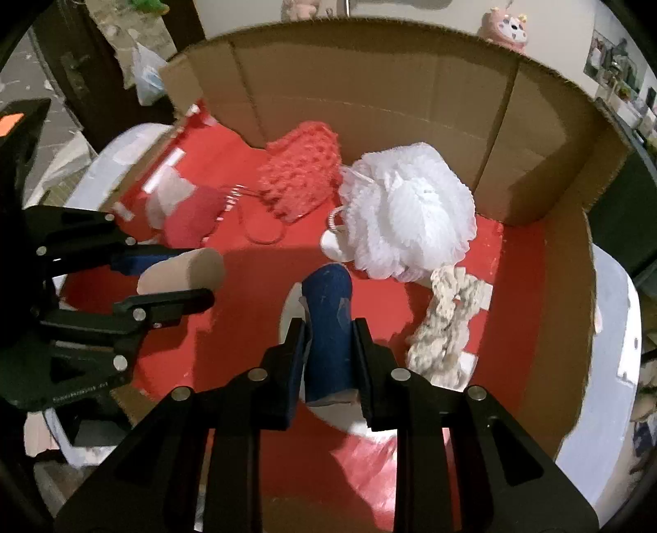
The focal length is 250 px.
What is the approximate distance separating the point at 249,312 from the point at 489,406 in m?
0.155

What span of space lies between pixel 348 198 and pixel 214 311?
12.7 centimetres

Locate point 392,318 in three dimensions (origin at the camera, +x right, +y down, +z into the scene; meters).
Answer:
(0.044, 0.037, 0.160)

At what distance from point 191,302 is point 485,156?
8.27 inches

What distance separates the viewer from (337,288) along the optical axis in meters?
0.127

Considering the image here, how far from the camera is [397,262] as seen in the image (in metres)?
0.141

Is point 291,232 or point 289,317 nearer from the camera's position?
point 289,317

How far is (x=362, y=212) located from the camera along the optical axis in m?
0.145

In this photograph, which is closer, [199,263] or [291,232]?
[199,263]

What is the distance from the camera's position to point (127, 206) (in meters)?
0.189

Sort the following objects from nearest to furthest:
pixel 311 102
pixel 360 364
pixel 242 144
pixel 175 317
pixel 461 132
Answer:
pixel 360 364 → pixel 175 317 → pixel 461 132 → pixel 311 102 → pixel 242 144

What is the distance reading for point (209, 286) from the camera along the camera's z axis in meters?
0.133

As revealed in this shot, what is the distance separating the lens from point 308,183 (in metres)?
0.178

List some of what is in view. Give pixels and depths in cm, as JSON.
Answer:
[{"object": "box walls", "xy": [369, 74], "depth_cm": 13.5}, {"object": "scrubber", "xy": [302, 170], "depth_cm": 17.2}, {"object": "pouf", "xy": [410, 211], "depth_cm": 12.6}, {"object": "knot", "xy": [445, 323], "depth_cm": 13.0}]

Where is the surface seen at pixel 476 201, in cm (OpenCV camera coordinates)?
(12.3, -4.9, 17.8)

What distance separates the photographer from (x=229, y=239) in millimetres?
203

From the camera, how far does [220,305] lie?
0.176 meters

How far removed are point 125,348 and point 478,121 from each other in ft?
0.764
